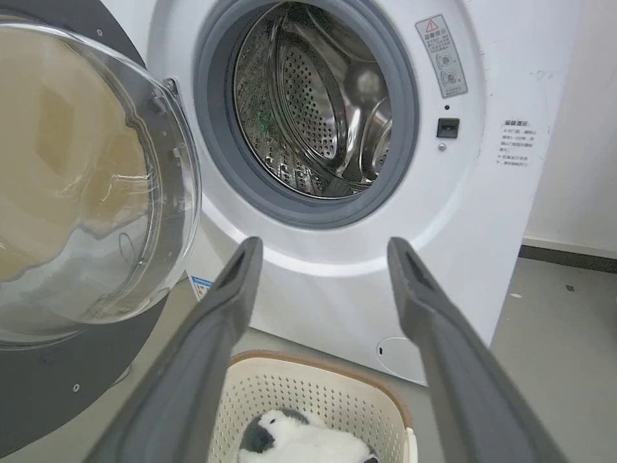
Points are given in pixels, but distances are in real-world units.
1. How far is the spot at column 364, row 98 located from the spot at column 261, row 200? A rough figure will do. Write numbers in words.
three hundred ninety-one millimetres
2. Say whether the spot at column 357, row 285 is located less than 200 millimetres from the camera that shot this.
no
3. Let me know the depth of the spot at column 307, row 253. A rough figure will do. Write numbers in words.
five hundred thirty-nine millimetres
4. For the spot at column 229, row 135 and the spot at column 364, row 98, whose distance to the camera is larger?
the spot at column 364, row 98
5. Report the point-to-point distance between the spot at column 304, row 159 and the spot at column 221, row 251. A rough figure will do. Write numbers in words.
three hundred eighty-three millimetres
